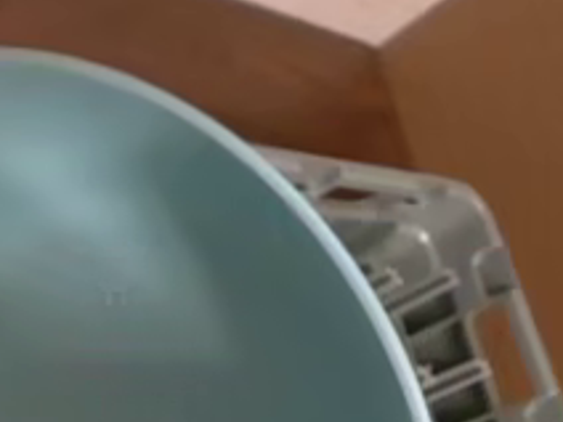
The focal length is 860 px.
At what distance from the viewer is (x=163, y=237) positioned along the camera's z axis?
12.9 centimetres

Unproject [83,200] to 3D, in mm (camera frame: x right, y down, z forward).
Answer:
(-28, -2, 130)

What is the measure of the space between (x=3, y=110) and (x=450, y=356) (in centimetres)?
43.9

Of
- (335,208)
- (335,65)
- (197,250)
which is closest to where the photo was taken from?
(197,250)

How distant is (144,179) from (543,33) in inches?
21.66

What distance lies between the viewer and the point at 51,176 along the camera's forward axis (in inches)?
5.05

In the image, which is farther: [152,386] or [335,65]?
[335,65]

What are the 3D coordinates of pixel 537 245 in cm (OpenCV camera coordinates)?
(18.6, 2.5, 60.5)

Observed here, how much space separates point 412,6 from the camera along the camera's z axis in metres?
0.687

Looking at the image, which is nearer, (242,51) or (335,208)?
(335,208)

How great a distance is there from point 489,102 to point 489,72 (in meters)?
0.023

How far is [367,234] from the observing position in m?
0.514

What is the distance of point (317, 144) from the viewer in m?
0.612

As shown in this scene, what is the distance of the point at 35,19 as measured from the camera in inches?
19.01

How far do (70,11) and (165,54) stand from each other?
2.49 inches

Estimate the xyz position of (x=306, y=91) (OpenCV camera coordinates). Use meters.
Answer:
(0.021, -0.087, 0.632)

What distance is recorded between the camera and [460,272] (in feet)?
1.702

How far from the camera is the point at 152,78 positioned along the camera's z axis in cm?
52.7

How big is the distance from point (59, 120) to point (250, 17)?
52.1 cm

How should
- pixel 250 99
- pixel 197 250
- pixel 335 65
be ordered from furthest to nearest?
pixel 335 65 > pixel 250 99 > pixel 197 250

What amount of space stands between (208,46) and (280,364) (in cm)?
47.0

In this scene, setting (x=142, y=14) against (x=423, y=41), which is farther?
(x=423, y=41)

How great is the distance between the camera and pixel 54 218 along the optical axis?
0.134 metres
